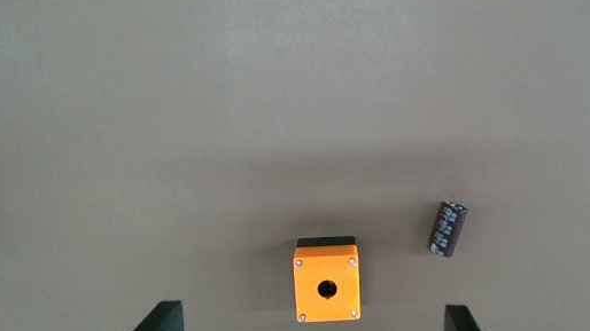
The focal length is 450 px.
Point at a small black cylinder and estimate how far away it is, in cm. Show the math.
Position in the image: (448, 227)
Edge pixels: (438, 255), (455, 203)
Span in pixels = √((455 - 438)² + (255 - 203)²) = 55 px
True span ≈ 6.7 cm
Depth = focal length × true span / span in pixels = 450 × 6.7 / 55 = 54.8 cm
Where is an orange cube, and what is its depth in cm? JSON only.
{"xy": [326, 281], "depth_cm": 50.9}
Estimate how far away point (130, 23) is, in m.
0.500
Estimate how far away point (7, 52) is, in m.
0.500
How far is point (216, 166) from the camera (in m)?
0.531
